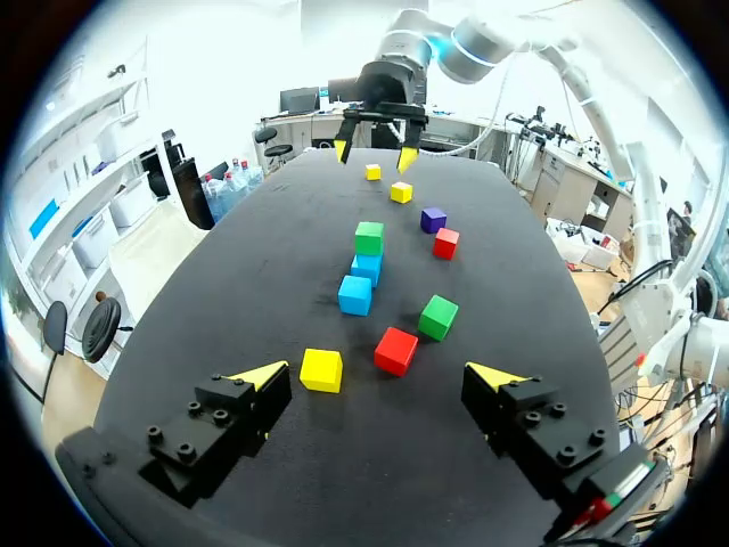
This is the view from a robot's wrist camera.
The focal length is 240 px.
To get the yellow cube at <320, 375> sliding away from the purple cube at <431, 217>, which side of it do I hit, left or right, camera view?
right
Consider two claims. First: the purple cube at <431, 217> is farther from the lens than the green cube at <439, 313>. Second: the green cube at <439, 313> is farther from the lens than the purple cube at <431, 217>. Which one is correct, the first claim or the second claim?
the first claim
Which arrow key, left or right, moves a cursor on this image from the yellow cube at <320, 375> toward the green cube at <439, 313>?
right
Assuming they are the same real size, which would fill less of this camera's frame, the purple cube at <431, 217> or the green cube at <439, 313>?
the purple cube
